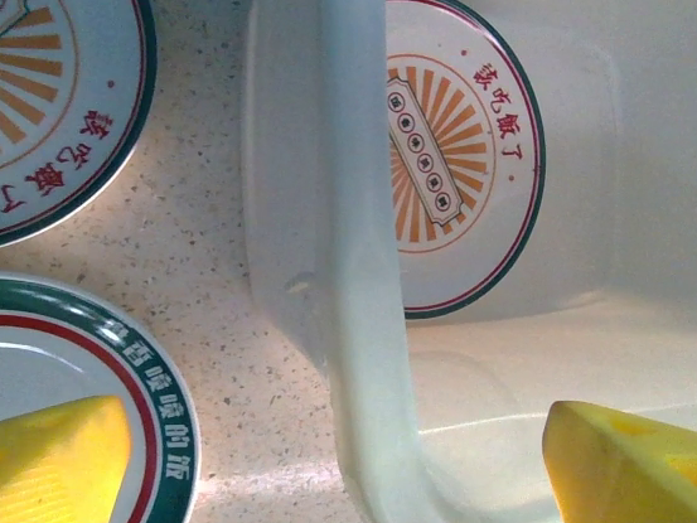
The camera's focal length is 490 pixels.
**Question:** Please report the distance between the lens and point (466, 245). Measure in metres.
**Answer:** 0.288

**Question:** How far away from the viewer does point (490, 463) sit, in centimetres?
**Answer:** 14.3

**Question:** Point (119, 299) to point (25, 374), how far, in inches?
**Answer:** 2.0

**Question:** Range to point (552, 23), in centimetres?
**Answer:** 31.7

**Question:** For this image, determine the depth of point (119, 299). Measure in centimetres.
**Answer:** 23.3

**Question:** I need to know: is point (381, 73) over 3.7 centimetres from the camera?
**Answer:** Yes.

